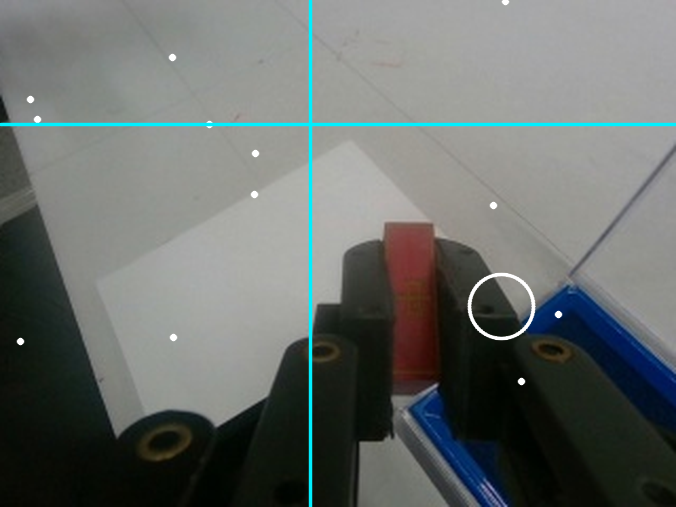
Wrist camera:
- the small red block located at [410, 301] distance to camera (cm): 9.4
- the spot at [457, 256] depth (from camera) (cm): 9.6
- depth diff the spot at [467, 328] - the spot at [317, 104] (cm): -20.2
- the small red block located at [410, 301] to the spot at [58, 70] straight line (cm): 34.1
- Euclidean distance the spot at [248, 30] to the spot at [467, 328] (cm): 31.6
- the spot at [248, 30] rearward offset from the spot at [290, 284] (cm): 11.5
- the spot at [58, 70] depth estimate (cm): 32.8
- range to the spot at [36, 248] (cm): 33.0
